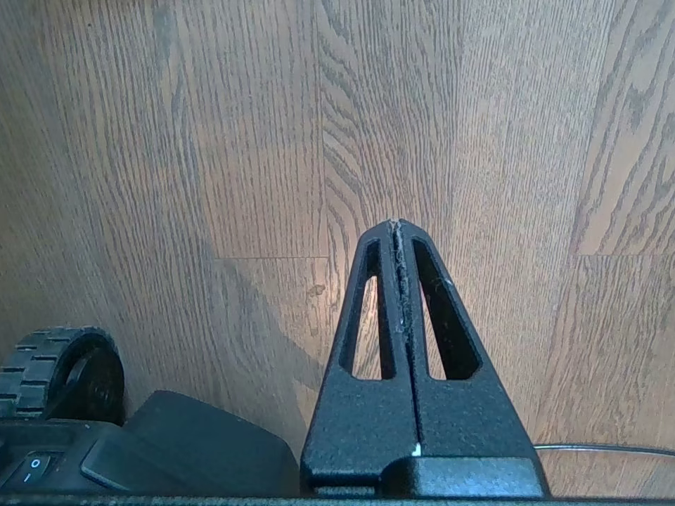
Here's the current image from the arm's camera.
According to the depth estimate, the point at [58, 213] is 477 millimeters from the camera.
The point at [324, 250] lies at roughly 469 millimeters from the camera.
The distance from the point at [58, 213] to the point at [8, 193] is 51 millimeters.
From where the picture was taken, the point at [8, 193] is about 472 millimeters away.
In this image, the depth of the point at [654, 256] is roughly 445 millimeters.
